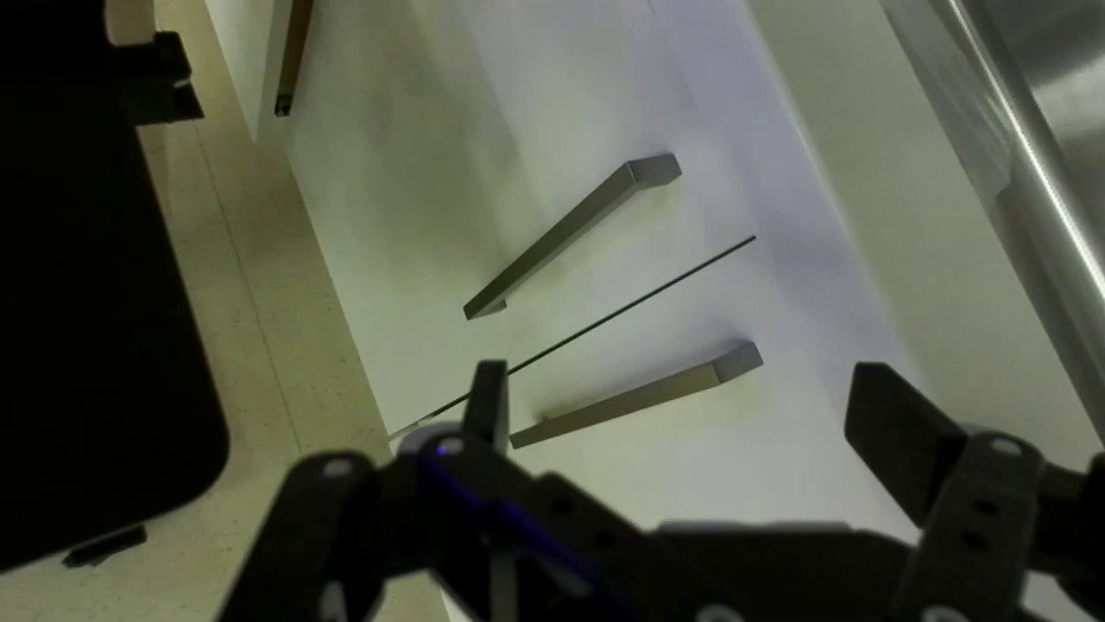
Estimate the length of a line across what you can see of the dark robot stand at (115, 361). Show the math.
True span ≈ 18.4 cm
Endpoints: (115, 42), (115, 534)
Span in pixels = 534 - 42 = 492 px
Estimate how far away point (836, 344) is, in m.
0.252
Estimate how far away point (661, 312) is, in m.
0.353
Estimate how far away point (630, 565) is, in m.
0.079
